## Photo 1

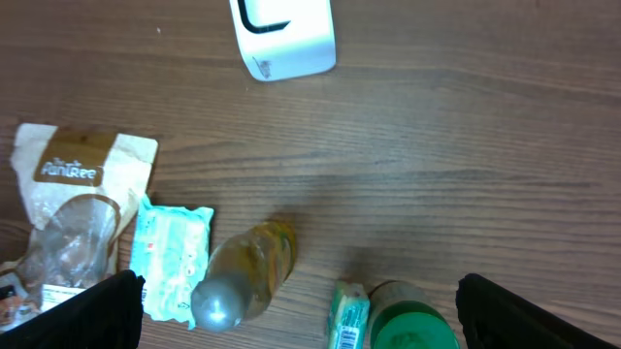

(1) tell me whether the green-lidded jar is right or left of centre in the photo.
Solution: right
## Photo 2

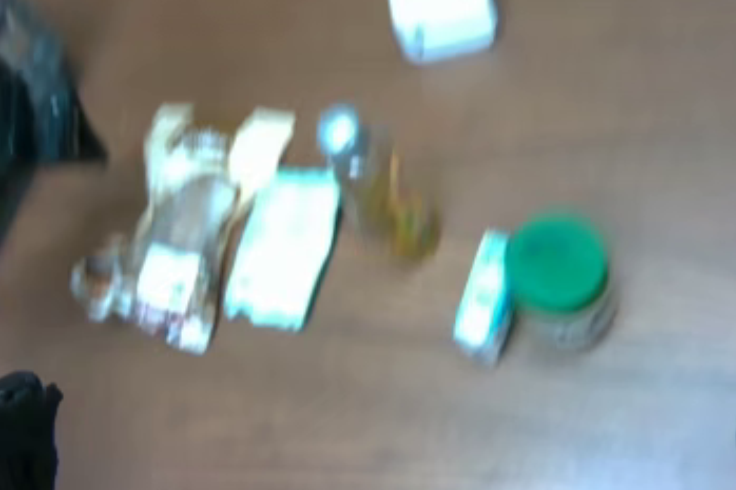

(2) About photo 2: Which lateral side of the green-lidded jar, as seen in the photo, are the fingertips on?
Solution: left
